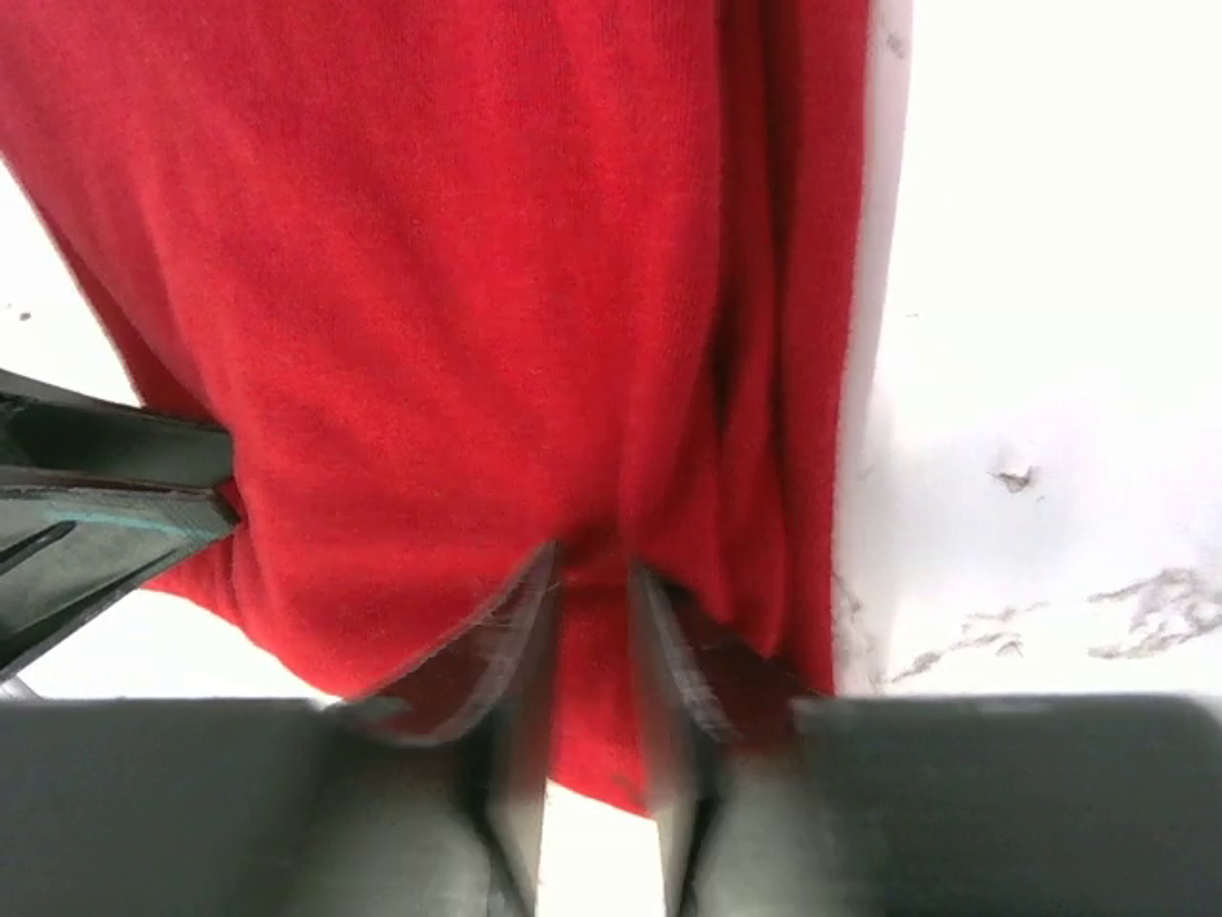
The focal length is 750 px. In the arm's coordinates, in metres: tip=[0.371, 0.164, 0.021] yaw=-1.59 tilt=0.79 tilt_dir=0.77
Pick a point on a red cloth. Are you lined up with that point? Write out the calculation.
Red cloth: pixel (493, 268)
Spot straight below the gripper: (597, 564)
Gap right in the image ~ -0.016 m
Gap up in the image ~ 0.058 m
Image right, in the arm's axes = (cos(yaw), sin(yaw)) = (cos(-1.59), sin(-1.59)) = (-0.019, -1.000)
Image up, in the arm's axes = (-sin(yaw), cos(yaw)) = (1.000, -0.019)
Move = gap right * image right + gap up * image up = -0.016 * (-0.019, -1.000) + 0.058 * (1.000, -0.019) = (0.058, 0.015) m
Goal = tip + move = (0.371, 0.164) + (0.058, 0.015) = (0.429, 0.179) m
Distance to move = sqrt(0.058**2 + 0.015**2) = 0.060 m
Lined up (within 0.02 m)? 0.060 >= 0.02, so no
